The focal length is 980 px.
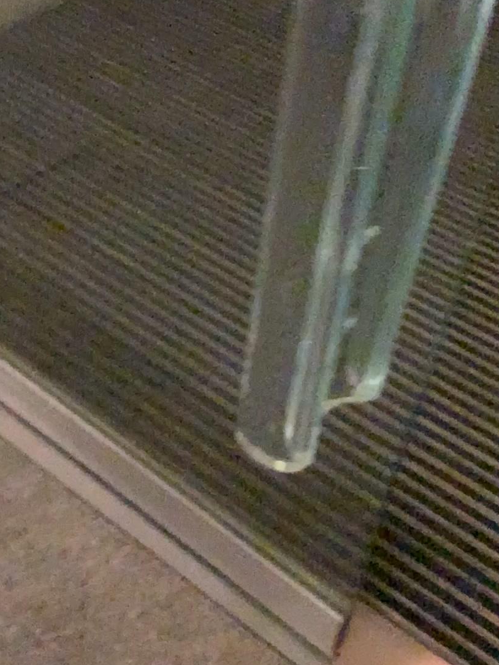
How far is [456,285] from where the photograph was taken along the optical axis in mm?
1939

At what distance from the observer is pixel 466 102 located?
2.44 metres

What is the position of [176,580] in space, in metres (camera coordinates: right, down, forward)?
(-0.10, 0.35, 1.40)

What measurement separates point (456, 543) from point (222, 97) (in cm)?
126

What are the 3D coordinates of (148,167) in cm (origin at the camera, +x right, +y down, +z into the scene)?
(-22, -36, 210)

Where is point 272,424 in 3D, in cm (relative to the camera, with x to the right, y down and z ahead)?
(4, 15, 164)

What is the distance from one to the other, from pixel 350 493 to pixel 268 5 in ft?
5.24

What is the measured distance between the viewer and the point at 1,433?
1553 millimetres

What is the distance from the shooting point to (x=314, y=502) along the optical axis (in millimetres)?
1538

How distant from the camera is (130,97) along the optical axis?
2287 millimetres

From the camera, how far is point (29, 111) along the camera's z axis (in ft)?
7.25

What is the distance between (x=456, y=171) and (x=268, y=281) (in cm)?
60

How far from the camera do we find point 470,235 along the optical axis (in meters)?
2.06

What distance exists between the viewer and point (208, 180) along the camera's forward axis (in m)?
2.08

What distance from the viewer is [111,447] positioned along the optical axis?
5.02 feet

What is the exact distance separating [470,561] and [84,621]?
0.57 meters
